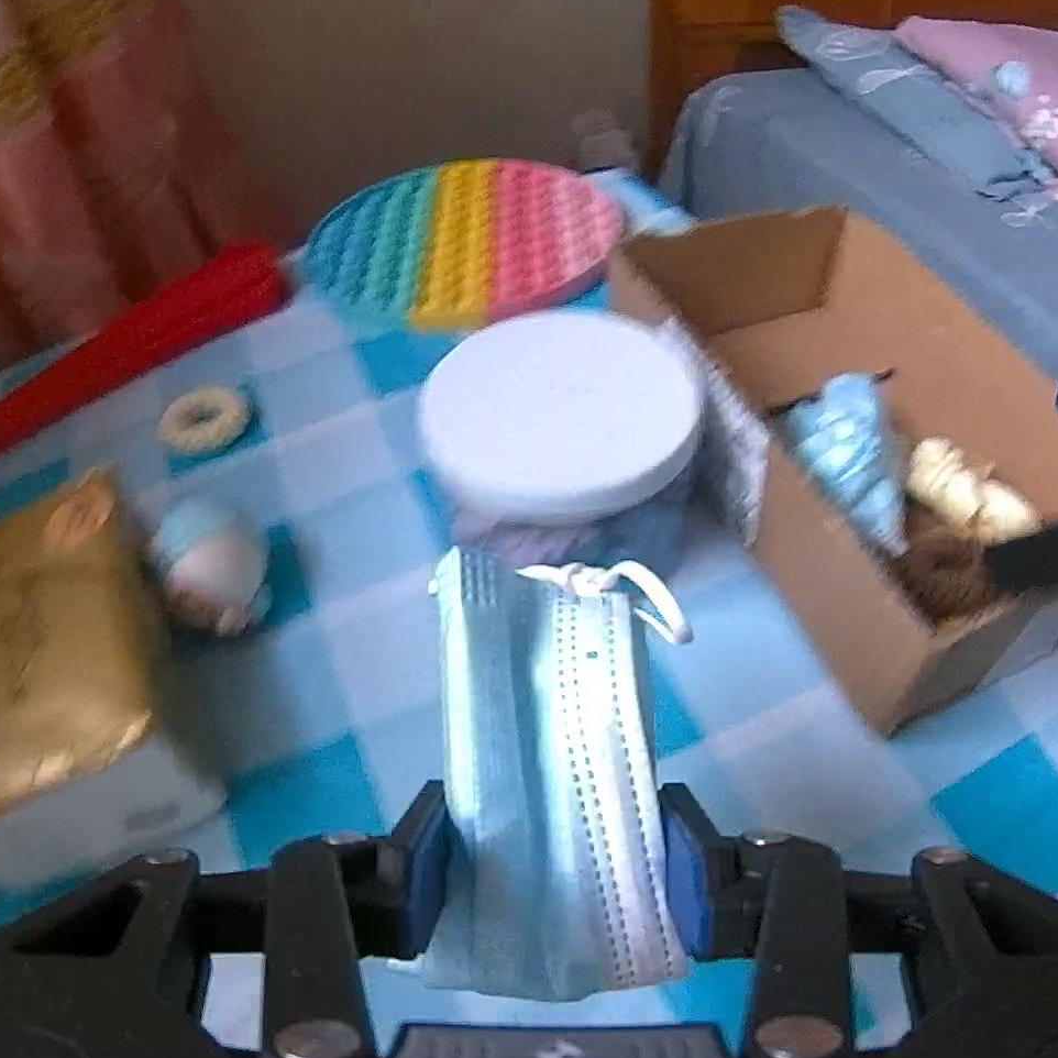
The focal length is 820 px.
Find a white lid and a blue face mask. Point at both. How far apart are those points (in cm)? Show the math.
White lid: at (558, 416), depth ≈ 27.4 cm
Blue face mask: at (558, 868), depth ≈ 13.2 cm
Gap across the image ≈ 10.8 cm
Depth gap = 27.4 − 13.2 = 14.2 cm
Straight-line distance = √(gap across the image² + depth gap²) = √(10.8² + 14.2²) = 17.8 cm
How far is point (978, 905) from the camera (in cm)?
8.3
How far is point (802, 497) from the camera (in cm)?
25.5
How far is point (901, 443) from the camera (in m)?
0.333
